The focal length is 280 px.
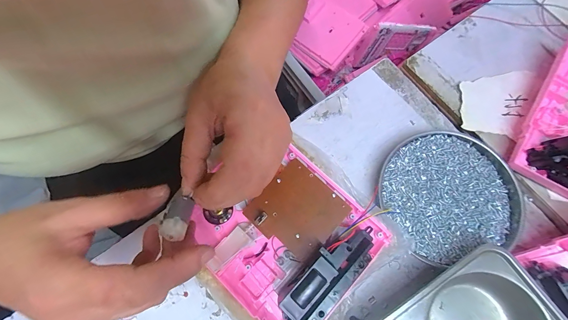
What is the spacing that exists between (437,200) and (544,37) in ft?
0.86

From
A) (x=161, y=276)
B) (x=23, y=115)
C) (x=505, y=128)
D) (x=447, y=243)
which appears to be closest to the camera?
(x=161, y=276)

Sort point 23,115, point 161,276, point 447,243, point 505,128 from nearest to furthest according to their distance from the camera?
point 161,276 → point 23,115 → point 447,243 → point 505,128

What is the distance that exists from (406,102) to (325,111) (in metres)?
0.10

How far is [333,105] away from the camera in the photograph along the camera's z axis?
0.33 meters

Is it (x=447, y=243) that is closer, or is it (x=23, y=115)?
(x=23, y=115)

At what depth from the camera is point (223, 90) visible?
18.5cm

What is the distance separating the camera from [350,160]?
31.4 cm

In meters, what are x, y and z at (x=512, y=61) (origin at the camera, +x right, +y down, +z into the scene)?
(0.272, -0.117, 0.329)

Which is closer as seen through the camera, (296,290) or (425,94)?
(296,290)

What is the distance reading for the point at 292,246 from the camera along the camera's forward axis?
25.1 centimetres

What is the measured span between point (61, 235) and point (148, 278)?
0.205 ft

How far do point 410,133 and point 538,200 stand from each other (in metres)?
0.14

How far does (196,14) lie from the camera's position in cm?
21.5

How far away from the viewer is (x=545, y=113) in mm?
289

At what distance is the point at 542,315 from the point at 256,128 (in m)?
0.28

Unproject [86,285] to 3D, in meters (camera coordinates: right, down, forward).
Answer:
(-0.097, 0.062, 0.137)

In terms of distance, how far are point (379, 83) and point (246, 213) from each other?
22.6cm

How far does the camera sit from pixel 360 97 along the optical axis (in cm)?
33.5

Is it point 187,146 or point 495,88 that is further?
point 495,88

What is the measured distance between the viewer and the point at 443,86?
1.058 ft

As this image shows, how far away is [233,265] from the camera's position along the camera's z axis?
0.25m

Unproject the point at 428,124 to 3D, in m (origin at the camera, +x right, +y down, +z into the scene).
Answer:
(0.168, -0.041, 0.322)
